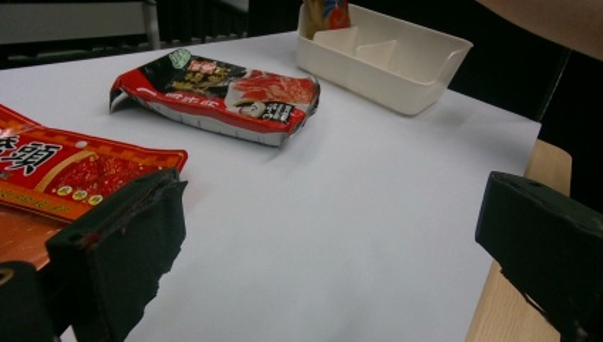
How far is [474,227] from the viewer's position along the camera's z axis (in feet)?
0.872

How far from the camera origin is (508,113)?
512mm

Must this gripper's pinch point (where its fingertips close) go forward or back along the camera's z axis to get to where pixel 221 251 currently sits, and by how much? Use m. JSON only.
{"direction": "forward", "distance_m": 0.089}

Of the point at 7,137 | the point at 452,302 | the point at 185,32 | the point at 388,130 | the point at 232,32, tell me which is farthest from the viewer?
the point at 232,32

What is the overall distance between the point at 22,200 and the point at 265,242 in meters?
0.155

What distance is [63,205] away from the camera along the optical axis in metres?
0.195

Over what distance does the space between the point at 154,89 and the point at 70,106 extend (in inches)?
3.16

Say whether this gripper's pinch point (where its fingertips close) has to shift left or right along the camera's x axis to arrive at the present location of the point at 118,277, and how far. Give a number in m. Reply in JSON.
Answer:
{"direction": "left", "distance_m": 0.046}

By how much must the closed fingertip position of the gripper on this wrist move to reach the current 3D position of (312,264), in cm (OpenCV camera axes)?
(-0.3, 5.5, 9.4)

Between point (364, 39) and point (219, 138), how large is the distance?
0.358 meters

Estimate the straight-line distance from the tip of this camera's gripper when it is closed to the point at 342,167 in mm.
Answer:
191

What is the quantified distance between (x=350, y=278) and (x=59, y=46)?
7.318 feet

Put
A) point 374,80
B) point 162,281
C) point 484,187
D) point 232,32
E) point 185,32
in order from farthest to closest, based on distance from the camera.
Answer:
1. point 232,32
2. point 185,32
3. point 374,80
4. point 484,187
5. point 162,281

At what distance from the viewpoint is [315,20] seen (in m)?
0.481

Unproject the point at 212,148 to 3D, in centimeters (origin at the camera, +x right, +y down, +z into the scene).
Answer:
(-8.4, -2.1, 29.0)

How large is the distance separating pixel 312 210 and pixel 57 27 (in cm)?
170.2

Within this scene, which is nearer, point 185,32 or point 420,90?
point 420,90

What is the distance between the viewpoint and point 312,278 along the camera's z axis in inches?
7.81

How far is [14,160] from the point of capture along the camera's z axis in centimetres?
22.3

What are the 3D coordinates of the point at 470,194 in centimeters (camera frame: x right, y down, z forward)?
(16.6, 2.3, 30.3)

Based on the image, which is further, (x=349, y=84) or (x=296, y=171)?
(x=349, y=84)

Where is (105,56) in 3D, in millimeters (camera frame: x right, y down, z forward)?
(-1239, -728, 1940)

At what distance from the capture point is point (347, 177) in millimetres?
291

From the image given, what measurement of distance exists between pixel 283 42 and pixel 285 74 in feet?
0.564

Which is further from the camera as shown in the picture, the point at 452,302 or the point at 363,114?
the point at 363,114

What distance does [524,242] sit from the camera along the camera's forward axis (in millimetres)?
75

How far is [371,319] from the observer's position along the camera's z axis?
183 mm
